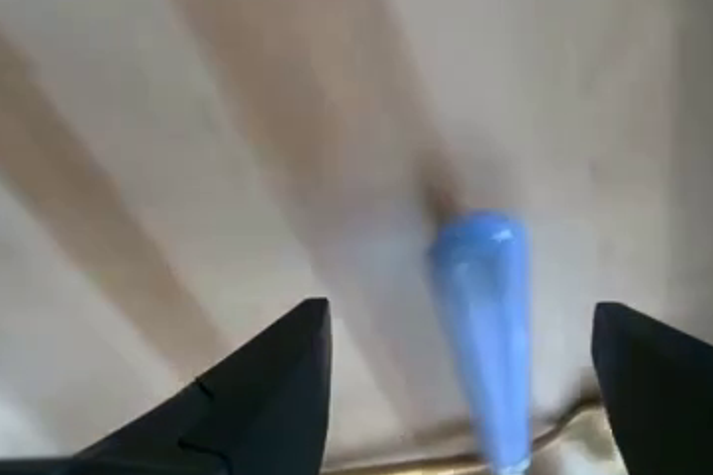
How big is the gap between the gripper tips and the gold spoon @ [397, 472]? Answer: 11.3cm
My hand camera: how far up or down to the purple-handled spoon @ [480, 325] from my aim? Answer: down: 1.6cm
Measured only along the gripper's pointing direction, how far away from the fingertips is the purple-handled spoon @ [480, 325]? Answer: 2.8cm
